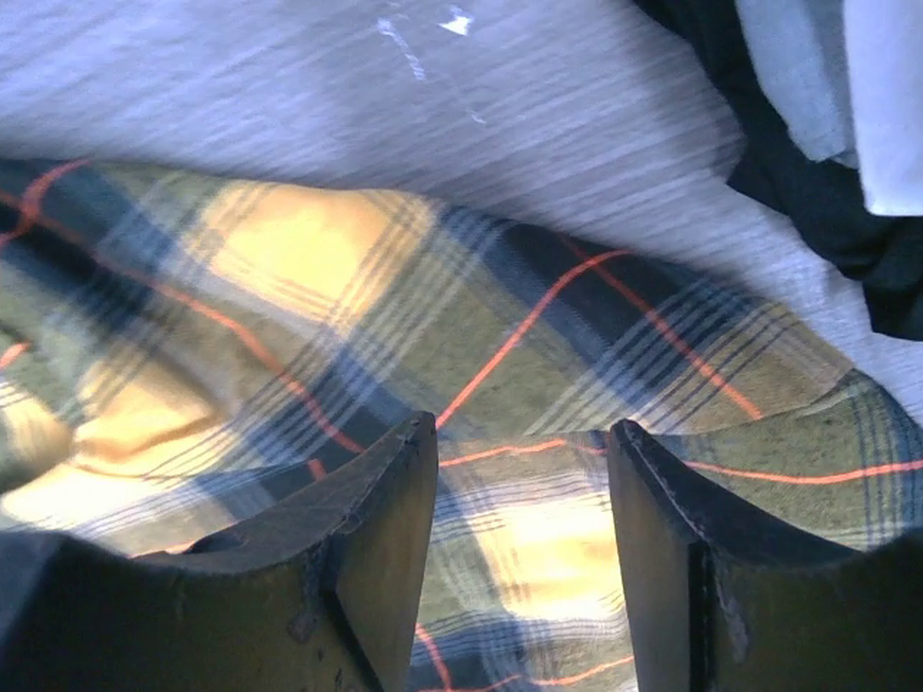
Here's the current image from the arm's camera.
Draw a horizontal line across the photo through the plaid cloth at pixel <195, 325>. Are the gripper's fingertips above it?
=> no
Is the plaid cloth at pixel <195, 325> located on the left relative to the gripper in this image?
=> yes
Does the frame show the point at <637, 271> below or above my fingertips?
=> above
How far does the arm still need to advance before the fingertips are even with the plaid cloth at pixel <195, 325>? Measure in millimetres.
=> 53
